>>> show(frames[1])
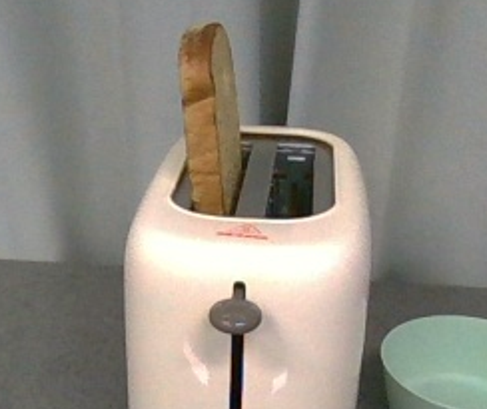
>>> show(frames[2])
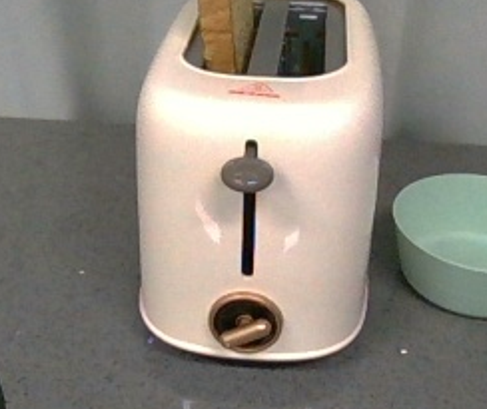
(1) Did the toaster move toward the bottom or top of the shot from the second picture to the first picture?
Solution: bottom
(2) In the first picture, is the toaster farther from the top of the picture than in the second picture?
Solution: yes
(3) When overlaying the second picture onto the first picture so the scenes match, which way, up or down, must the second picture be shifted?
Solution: down
